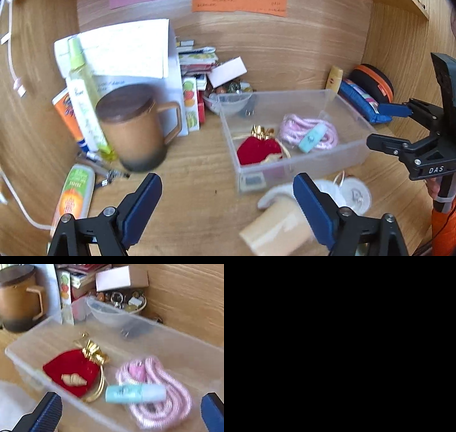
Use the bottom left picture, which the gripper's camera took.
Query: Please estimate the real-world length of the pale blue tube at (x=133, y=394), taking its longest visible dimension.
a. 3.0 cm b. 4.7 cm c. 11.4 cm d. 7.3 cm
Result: d
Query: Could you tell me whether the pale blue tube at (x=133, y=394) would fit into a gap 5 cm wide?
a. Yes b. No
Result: a
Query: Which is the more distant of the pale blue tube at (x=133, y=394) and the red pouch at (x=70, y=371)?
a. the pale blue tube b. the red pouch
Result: b
